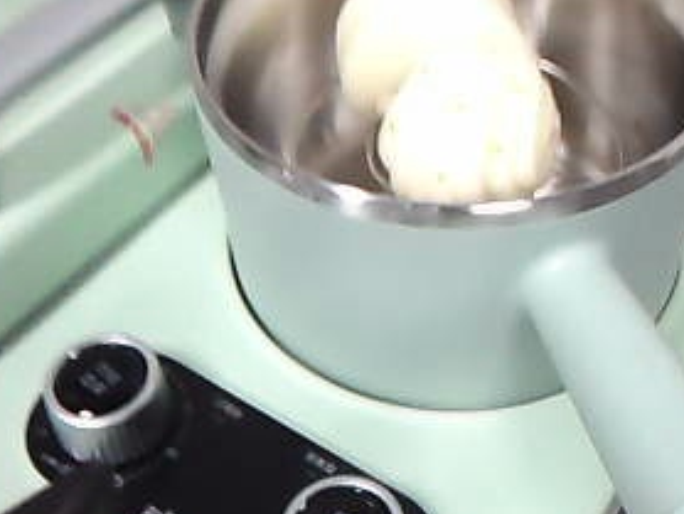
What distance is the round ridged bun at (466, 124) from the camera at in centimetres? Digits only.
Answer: 31.4
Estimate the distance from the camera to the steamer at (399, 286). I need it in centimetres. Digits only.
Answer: 29.3
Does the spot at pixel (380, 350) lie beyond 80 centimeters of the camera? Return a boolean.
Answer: false
